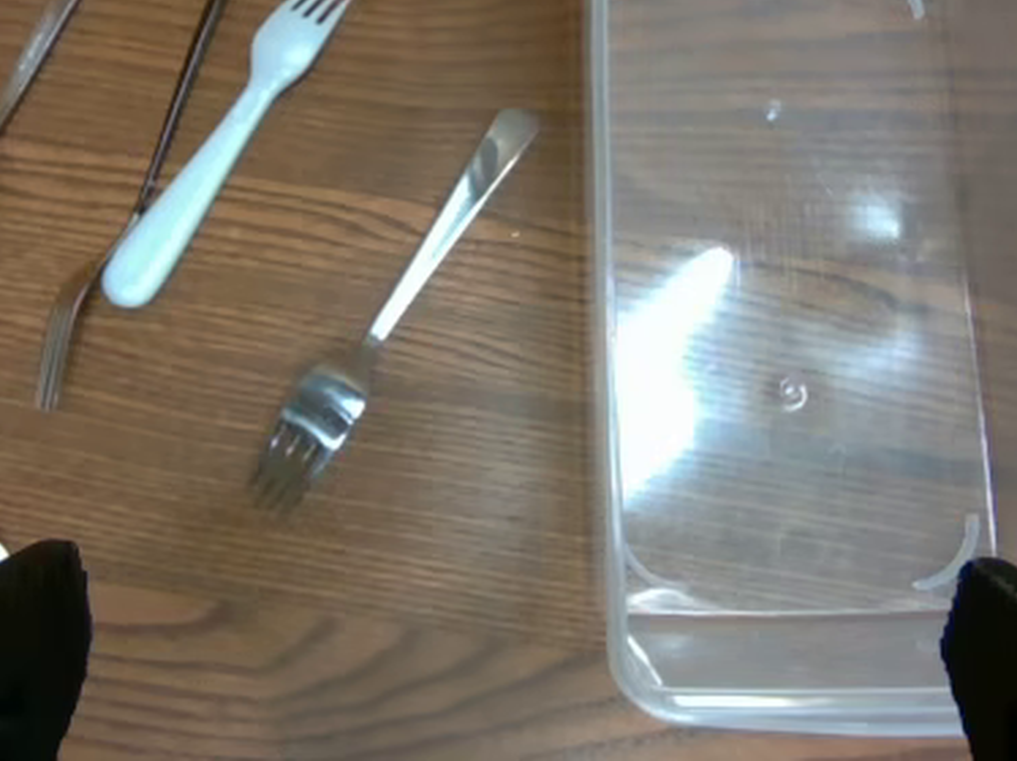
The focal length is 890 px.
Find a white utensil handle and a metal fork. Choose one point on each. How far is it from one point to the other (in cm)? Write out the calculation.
White utensil handle: at (153, 245), depth ≈ 34.1 cm
Metal fork: at (330, 395), depth ≈ 33.7 cm
Difference across the image ≈ 9.0 cm
Depth difference = 34.1 − 33.7 = 0.4 cm
Straight-line distance = √(difference across the image² + depth difference²) = √(9.0² + 0.4²) = 9.0 cm
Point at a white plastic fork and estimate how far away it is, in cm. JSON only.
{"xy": [292, 36], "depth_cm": 36.3}
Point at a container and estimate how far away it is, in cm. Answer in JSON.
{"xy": [895, 330], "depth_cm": 36.3}
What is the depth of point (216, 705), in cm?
31.2
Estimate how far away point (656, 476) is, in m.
0.34
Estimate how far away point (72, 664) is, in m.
0.09
